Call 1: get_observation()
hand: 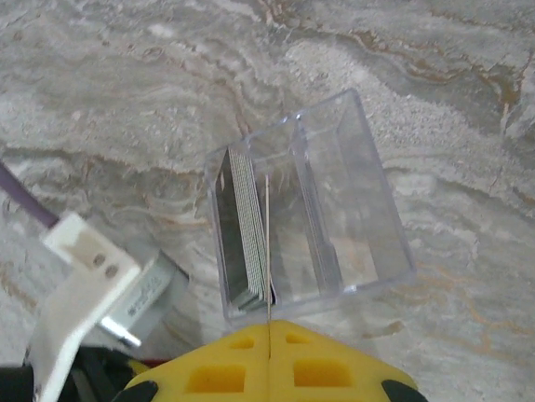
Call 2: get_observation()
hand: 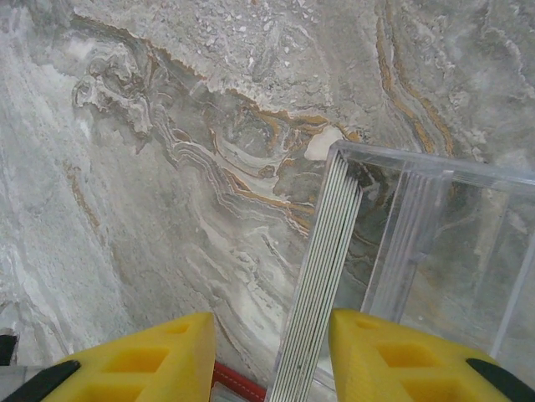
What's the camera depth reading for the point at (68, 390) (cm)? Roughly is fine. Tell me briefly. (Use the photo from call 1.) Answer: The camera is 15 cm from the point at (68, 390).
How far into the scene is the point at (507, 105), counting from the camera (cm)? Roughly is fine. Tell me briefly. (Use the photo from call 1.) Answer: That's 23 cm.
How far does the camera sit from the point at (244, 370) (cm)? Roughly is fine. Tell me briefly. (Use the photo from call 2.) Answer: Roughly 17 cm from the viewpoint.
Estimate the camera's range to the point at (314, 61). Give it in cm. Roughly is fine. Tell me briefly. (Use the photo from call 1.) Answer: The depth is 28 cm.
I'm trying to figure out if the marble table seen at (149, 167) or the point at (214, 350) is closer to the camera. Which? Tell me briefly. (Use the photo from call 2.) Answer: Pretty sure it's the point at (214, 350).
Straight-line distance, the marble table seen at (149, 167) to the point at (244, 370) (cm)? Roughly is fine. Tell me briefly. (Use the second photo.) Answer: About 13 cm apart.
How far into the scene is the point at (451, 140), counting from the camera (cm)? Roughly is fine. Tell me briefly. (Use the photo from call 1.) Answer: It's about 23 cm away.
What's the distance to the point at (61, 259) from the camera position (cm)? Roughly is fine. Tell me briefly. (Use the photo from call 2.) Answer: About 27 cm from the camera.
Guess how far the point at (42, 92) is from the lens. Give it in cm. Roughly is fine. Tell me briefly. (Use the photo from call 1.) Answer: 37 cm or so.
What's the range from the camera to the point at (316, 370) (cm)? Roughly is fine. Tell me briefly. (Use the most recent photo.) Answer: 15 cm, roughly.
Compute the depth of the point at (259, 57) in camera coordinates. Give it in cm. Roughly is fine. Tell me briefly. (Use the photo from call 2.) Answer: 17 cm.
